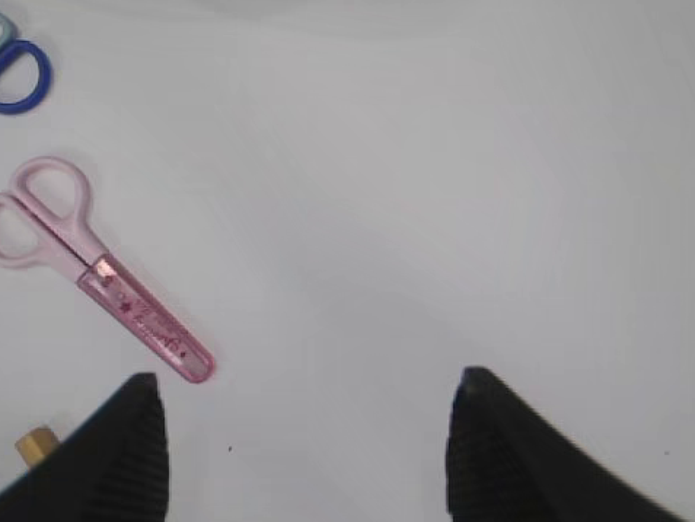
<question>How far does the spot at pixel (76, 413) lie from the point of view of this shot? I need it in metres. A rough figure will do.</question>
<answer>0.30 metres</answer>
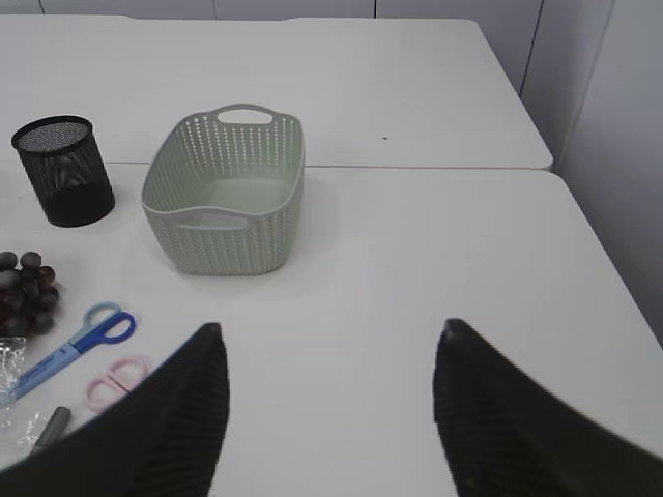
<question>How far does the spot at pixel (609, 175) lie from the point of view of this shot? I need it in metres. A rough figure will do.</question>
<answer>0.69 metres</answer>
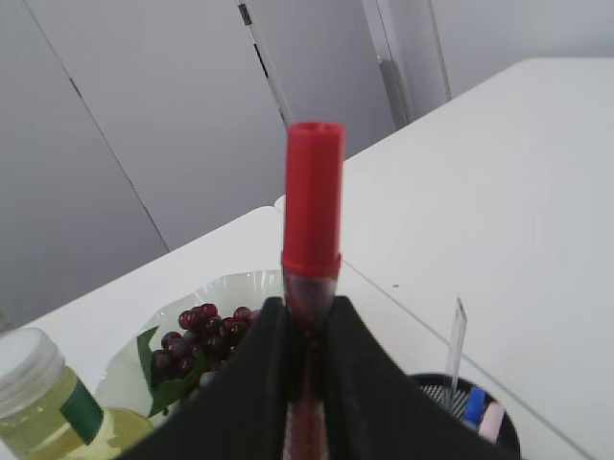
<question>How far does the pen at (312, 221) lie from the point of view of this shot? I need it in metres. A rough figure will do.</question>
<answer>0.10 metres</answer>
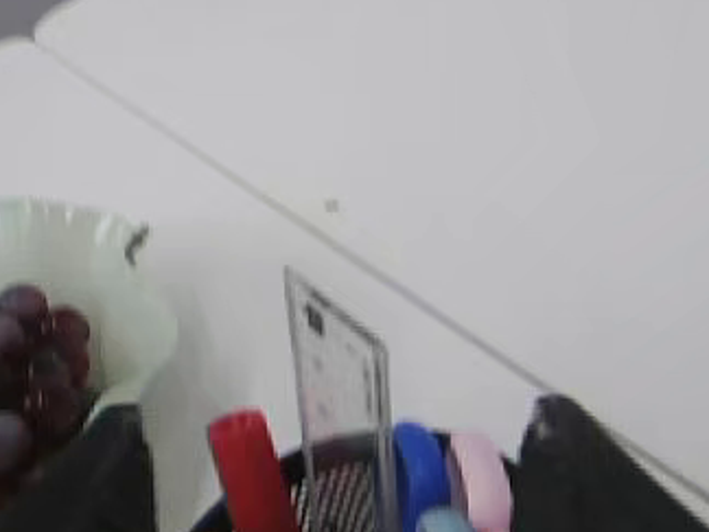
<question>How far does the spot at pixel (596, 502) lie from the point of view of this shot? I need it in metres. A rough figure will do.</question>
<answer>0.10 metres</answer>
